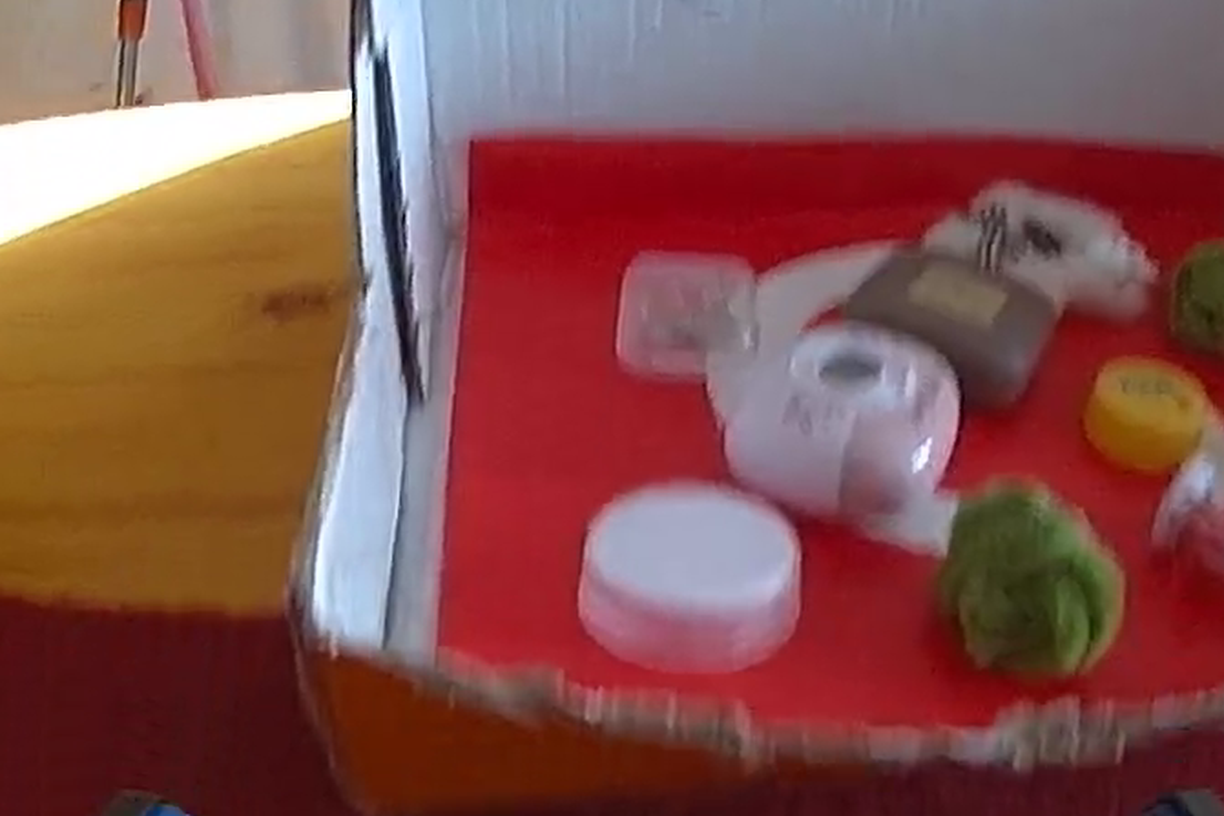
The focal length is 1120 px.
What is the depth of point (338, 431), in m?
0.169
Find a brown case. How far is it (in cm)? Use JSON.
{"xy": [951, 322], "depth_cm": 25.6}
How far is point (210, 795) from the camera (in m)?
0.174
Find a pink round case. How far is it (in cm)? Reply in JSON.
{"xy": [845, 422], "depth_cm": 21.4}
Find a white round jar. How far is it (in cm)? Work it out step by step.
Location: (686, 575)
Edges: (580, 568), (801, 588)
Span in pixels = sqrt((801 - 580)^2 + (588 - 568)^2) = 222 px
Real span: about 3.8 cm
Depth = focal length * real span / span in pixels = 1120 * 3.8 / 222 = 19.2 cm
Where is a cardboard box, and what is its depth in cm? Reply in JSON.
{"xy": [845, 17], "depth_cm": 29.7}
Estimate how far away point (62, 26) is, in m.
1.194
